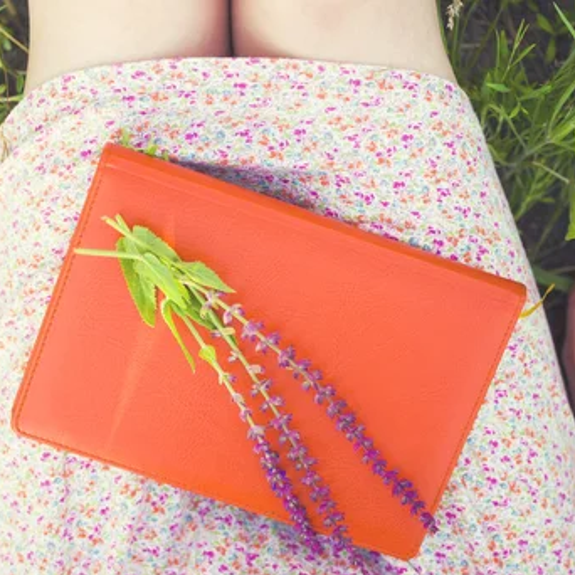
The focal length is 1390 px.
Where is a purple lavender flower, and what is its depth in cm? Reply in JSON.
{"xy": [332, 411], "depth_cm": 64.6}
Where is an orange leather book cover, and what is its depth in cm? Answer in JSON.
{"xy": [315, 308], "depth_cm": 65.4}
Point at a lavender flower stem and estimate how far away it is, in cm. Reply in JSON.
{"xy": [305, 466], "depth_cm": 65.5}
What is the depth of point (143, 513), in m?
0.714
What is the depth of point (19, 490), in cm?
71.5
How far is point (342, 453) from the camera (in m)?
0.672
